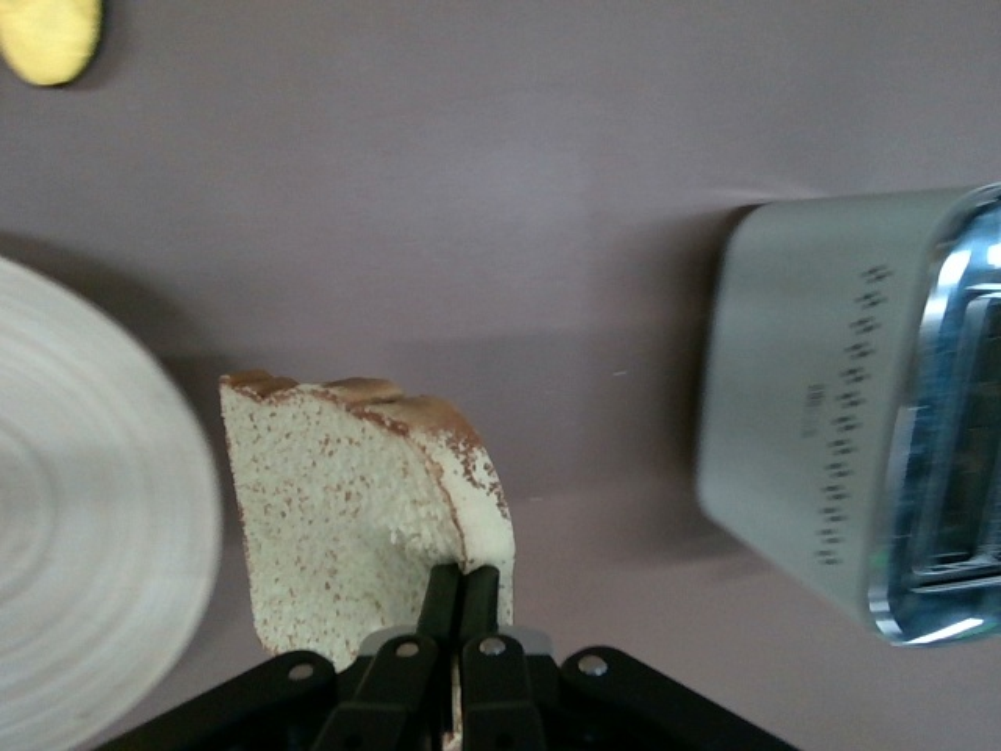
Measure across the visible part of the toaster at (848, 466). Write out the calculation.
Physical size ~ 23.6 cm
Edge pixels: (848, 197), (848, 614)
Apparent size = 614 - 197 = 417 px
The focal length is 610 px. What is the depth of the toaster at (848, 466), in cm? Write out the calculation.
Distance from the camera = focal length * physical size / apparent size = 610 * 23.6 / 417 = 34.5 cm
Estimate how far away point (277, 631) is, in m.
0.208
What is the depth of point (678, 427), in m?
0.460
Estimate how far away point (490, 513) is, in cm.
15.9
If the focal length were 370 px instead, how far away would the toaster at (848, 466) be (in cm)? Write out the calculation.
Distance from the camera = focal length * physical size / apparent size = 370 * 23.6 / 417 = 20.9 cm
